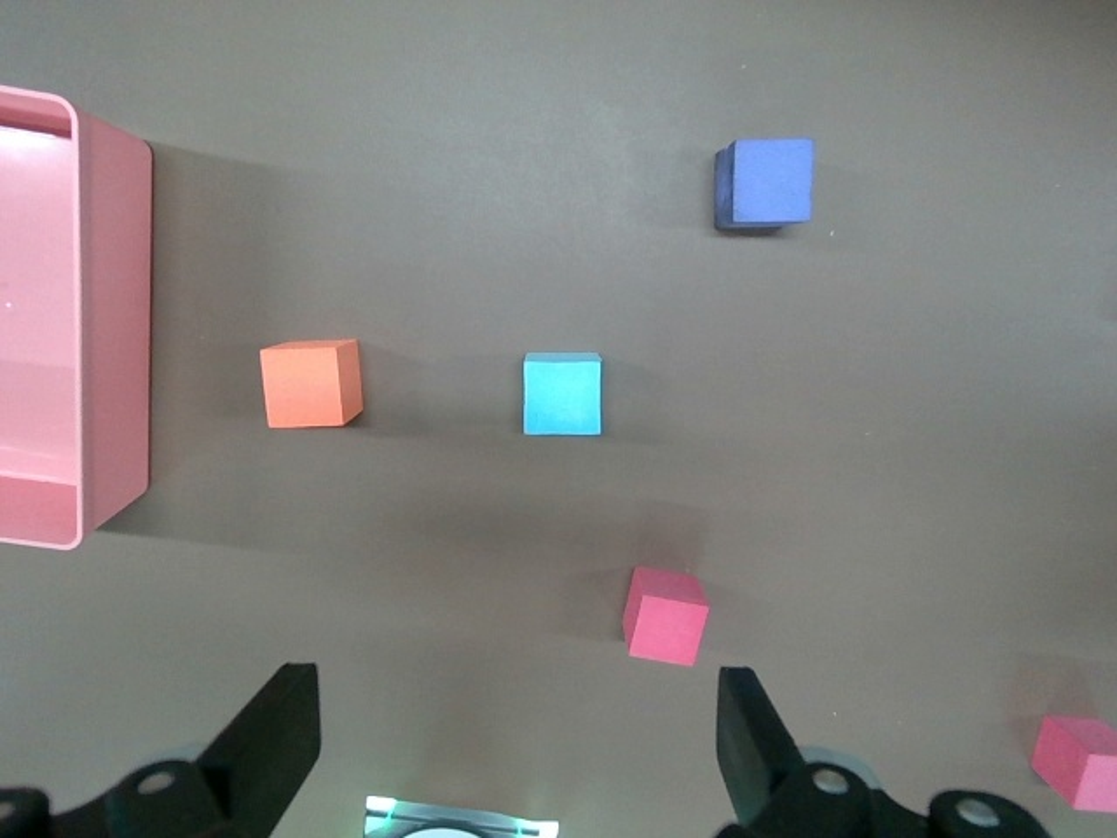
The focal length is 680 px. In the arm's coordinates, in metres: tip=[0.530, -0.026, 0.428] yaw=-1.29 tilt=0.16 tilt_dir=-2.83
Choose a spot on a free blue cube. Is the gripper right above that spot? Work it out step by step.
Free blue cube: at (561, 379)
Going straight down, the gripper lands at: (547, 386)
Offset right in the image ≈ 0.010 m
Offset up in the image ≈ 0.005 m
Image right, in the arm's axes = (cos(yaw), sin(yaw)) = (cos(-1.29), sin(-1.29)) = (0.277, -0.961)
Image up, in the arm's axes = (-sin(yaw), cos(yaw)) = (0.961, 0.277)
Move = offset right × image right + offset up × image up = 0.010 × (0.277, -0.961) + 0.005 × (0.961, 0.277) = (0.008, -0.008) m
Goal = tip + move = (0.530, -0.026) + (0.008, -0.008) = (0.538, -0.034) m
Distance to move = √(0.008² + (-0.008)²) = 0.011 m
Lined up (within 0.02 m)? 0.011 < 0.02, so yes
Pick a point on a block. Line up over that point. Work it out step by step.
Block: at (311, 376)
Going straight down, the gripper lands at: (547, 386)
Offset right in the image ≈ -0.183 m
Offset up in the image ≈ 0.013 m
Image right, in the arm's axes = (cos(yaw), sin(yaw)) = (cos(-1.29), sin(-1.29)) = (0.277, -0.961)
Image up, in the arm's axes = (-sin(yaw), cos(yaw)) = (0.961, 0.277)
Move = offset right × image right + offset up × image up = -0.183 × (0.277, -0.961) + 0.013 × (0.961, 0.277) = (-0.038, 0.179) m
Goal = tip + move = (0.530, -0.026) + (-0.038, 0.179) = (0.492, 0.153) m
Distance to move = √((-0.038)² + 0.179²) = 0.183 m
Lined up before moving (within 0.02 m)? 0.183 ≥ 0.02, so no
